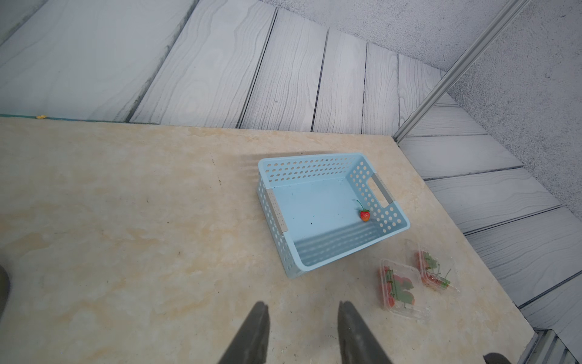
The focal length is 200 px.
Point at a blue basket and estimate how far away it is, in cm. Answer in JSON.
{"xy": [312, 188], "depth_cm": 49.7}
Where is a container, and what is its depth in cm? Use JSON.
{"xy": [401, 283], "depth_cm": 41.6}
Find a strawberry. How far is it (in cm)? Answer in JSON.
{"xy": [364, 213], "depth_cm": 49.9}
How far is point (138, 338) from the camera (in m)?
0.26
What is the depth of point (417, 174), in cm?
74.5
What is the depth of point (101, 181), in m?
0.34
